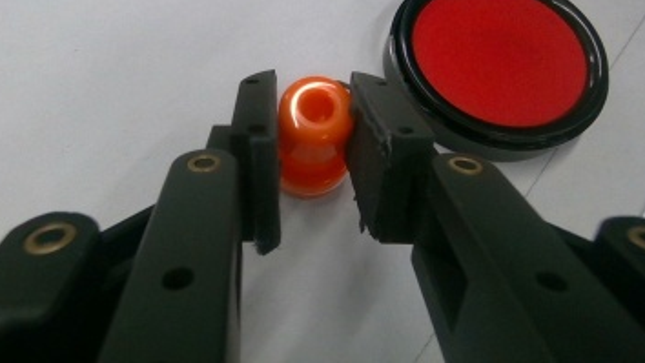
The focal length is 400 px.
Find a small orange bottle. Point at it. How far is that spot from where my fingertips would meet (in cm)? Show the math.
Where the fingertips would meet: at (303, 127), depth: about 10.8 cm
Small orange bottle: at (314, 108), depth: about 10.5 cm
Ahead = object depth - fingertip depth = 10.5 - 10.8 = -0.3 cm
Right of the fingertips: about 0.3 cm
Down from the fingertips: about -0.5 cm
Distance = sqrt(ahead^2 + right^2 + down^2) = sqrt((-0.3)^2 + 0.3^2 + (-0.5)^2) = 0.7 cm
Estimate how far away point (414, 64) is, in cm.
12.3
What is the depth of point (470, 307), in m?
0.059
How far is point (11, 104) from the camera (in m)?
0.131
